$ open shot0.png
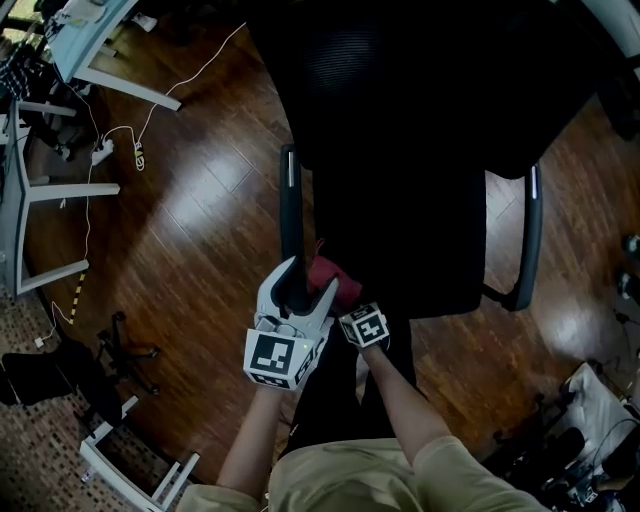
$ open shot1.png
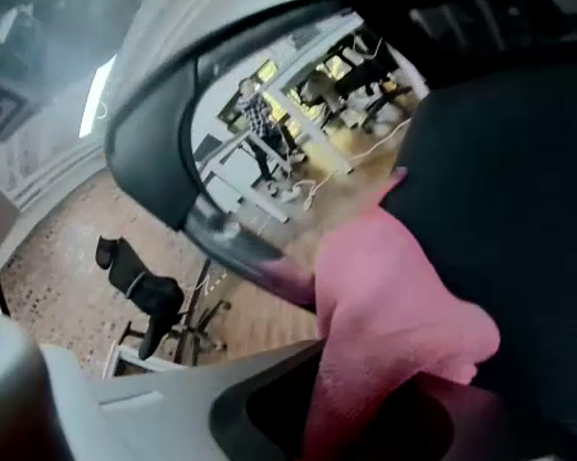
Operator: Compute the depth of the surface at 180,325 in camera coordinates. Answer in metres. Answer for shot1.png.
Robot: 1.35 m
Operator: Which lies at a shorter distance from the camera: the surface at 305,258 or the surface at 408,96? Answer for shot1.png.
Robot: the surface at 305,258
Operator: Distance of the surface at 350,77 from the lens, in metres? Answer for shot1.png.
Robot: 1.10 m
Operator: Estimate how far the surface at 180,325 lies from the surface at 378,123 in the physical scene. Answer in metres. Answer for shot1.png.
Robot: 2.20 m
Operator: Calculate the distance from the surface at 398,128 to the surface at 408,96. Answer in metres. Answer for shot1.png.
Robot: 0.54 m
